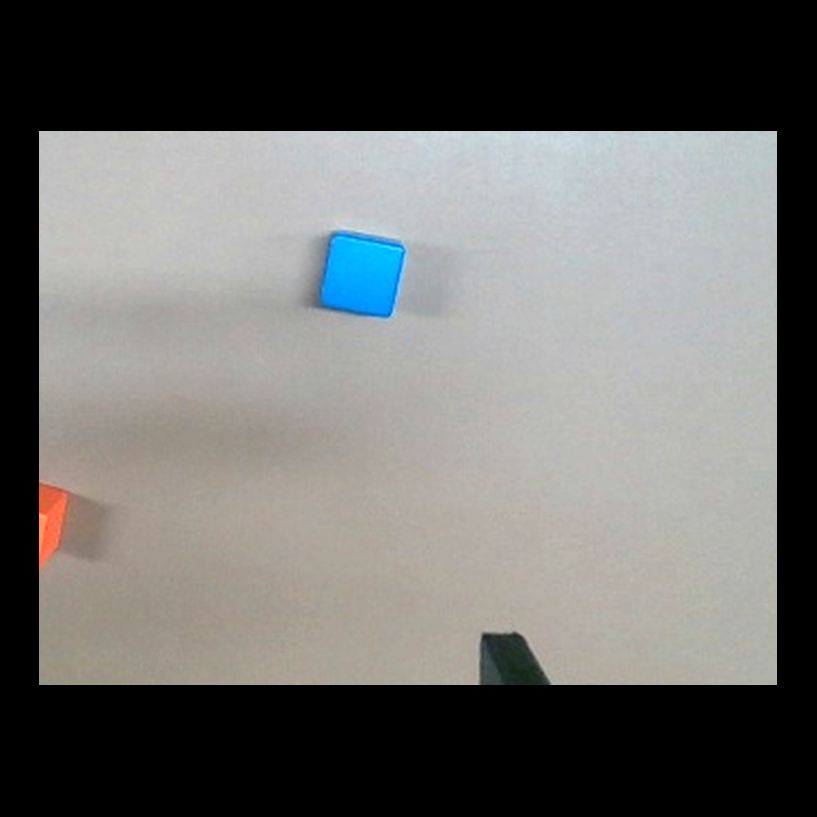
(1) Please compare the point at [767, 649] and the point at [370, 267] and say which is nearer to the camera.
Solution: The point at [370, 267].
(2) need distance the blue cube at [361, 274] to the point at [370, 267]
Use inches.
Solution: 0.3 inches.
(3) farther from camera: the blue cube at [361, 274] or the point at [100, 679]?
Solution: The point at [100, 679].
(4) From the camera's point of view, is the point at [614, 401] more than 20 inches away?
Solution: Yes.
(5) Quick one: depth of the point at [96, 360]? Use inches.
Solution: 24.0 inches.
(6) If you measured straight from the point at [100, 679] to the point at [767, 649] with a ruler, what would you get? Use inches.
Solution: 20.8 inches.
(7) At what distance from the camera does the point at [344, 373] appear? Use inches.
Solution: 24.4 inches.
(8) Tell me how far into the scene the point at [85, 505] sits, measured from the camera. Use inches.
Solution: 25.2 inches.
